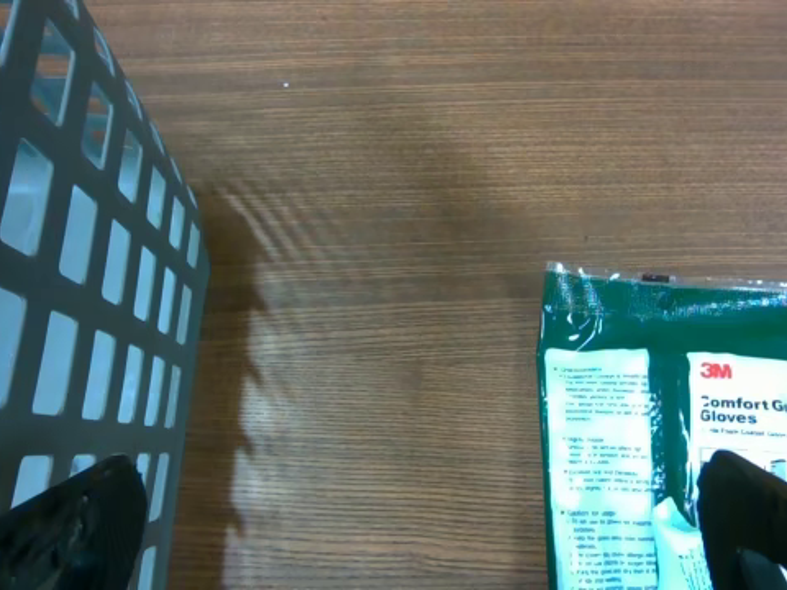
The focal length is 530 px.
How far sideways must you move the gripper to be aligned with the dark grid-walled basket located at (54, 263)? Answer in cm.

9.8 left

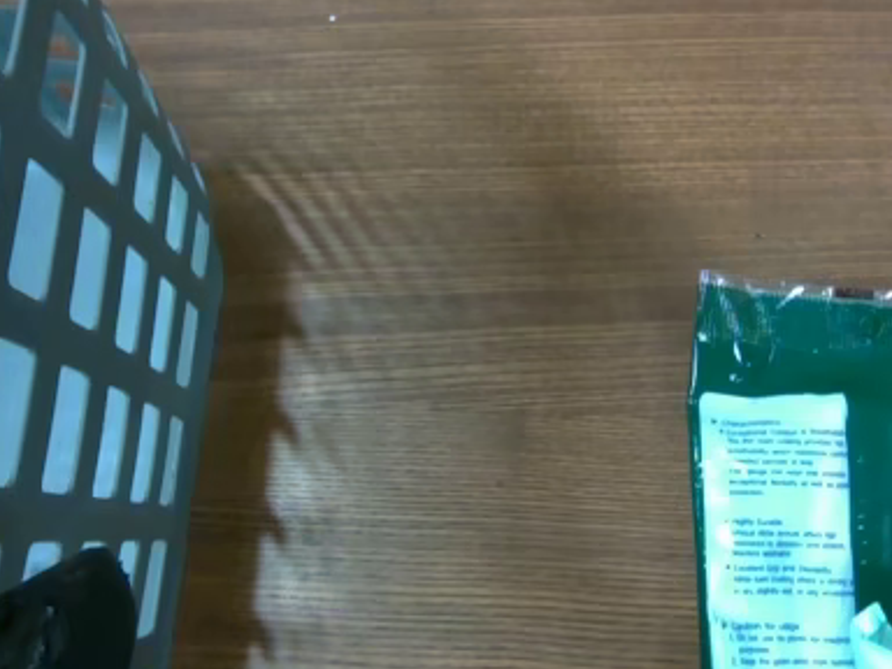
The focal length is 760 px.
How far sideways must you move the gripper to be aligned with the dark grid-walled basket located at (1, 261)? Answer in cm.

9.9 left

